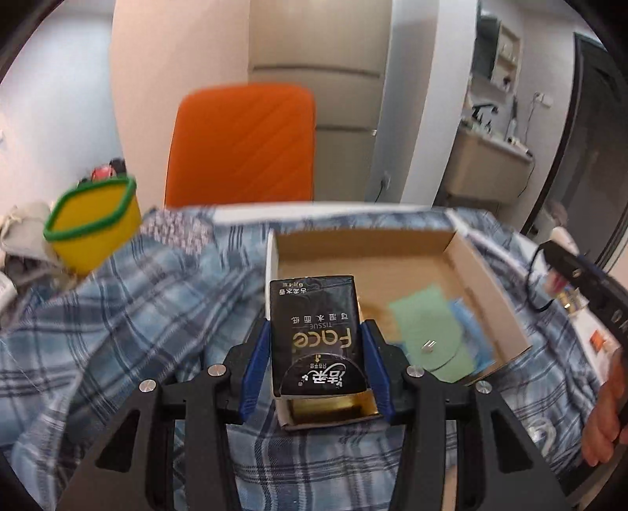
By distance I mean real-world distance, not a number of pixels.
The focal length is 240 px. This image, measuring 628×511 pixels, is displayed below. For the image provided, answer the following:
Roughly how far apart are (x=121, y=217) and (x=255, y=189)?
338 mm

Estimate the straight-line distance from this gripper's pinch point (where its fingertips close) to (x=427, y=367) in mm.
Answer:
116

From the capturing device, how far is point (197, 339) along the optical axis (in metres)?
0.168

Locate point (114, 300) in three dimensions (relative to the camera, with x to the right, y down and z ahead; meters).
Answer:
(-0.178, 0.035, 0.161)

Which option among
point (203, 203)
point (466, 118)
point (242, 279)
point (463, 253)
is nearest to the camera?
point (242, 279)

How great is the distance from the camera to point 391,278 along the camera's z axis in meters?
0.261

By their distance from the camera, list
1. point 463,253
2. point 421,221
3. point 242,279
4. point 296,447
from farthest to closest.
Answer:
1. point 421,221
2. point 463,253
3. point 242,279
4. point 296,447

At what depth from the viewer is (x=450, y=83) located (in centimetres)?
75.6

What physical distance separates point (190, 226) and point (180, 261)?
0.068 meters

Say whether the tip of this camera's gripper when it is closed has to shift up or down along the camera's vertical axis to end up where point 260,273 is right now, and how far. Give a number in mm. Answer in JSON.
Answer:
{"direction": "up", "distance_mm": 23}

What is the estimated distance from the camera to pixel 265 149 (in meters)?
0.458

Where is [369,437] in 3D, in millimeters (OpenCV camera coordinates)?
(41, 127, 139)

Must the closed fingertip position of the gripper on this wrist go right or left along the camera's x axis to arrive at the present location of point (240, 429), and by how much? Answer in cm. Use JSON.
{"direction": "left", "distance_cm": 4.8}

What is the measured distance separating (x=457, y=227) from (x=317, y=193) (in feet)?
2.495

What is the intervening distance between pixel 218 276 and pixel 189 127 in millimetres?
427

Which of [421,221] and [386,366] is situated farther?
[421,221]

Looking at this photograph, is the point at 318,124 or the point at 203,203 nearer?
the point at 203,203

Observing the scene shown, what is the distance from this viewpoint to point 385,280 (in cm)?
25.8

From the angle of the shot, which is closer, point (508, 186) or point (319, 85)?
point (319, 85)

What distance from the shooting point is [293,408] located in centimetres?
13.5

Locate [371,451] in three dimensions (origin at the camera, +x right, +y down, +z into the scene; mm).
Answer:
(43, 138, 132)

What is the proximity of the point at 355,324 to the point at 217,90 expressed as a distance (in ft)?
1.827

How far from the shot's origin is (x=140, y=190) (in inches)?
51.96

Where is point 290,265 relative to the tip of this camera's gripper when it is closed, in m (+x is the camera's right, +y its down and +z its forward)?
(-0.024, -0.032, 0.131)

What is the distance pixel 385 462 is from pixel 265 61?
3.268ft

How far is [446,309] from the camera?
196 millimetres

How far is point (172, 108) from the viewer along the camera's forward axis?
1.009 meters
